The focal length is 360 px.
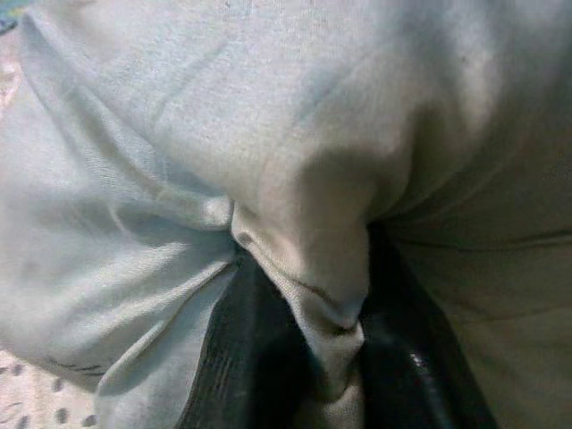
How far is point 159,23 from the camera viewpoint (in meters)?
0.067

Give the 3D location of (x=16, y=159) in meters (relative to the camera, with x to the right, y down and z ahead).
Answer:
(-0.074, -0.015, 0.099)

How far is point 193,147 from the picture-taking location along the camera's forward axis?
0.197 feet

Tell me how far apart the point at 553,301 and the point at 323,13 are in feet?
0.274

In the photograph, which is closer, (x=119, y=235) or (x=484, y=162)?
(x=484, y=162)

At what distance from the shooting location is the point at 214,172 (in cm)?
6.0

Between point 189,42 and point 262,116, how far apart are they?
0.071ft

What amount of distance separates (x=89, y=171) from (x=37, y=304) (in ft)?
0.158

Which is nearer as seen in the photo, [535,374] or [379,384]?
[379,384]

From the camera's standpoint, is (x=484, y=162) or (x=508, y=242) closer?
(x=484, y=162)

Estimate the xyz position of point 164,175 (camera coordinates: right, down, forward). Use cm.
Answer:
(-2.7, -0.8, 7.9)

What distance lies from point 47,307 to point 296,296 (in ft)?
0.280

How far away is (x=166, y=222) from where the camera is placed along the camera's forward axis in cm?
8.9

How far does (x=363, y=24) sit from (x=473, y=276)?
0.224ft

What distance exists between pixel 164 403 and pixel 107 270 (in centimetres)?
3.7

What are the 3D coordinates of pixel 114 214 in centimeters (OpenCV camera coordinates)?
(-4.3, 0.0, 9.0)

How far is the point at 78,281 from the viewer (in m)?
0.101

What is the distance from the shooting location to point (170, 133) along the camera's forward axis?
2.47 inches

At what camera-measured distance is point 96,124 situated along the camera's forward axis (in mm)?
84

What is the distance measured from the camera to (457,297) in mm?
92

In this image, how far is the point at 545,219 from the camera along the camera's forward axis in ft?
0.260
